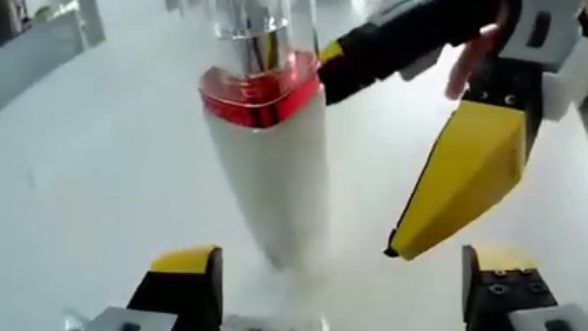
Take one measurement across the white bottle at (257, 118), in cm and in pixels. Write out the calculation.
Physical size ≈ 4.2 cm
Edges: (208, 123), (323, 113)
Apparent size = √((323 − 208)² + (123 − 113)²) = 115 px
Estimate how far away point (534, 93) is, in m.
0.081
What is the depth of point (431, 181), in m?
0.082
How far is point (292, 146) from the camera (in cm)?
9.9
